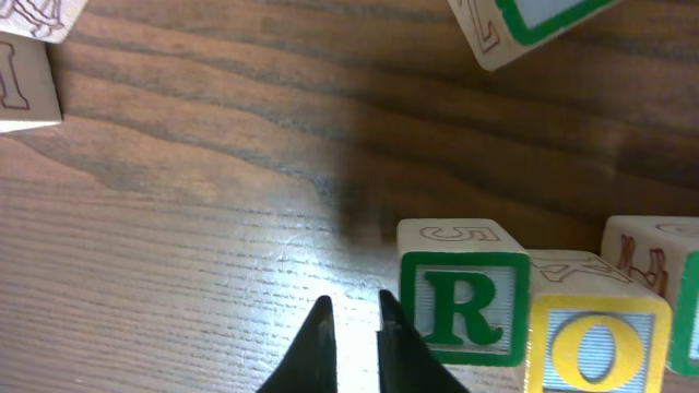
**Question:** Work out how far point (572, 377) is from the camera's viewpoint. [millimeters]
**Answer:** Around 81 mm

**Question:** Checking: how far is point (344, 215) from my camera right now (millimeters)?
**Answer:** Around 115 mm

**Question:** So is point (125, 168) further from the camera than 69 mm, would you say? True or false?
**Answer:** True

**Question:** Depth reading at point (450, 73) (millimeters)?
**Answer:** Around 103 mm

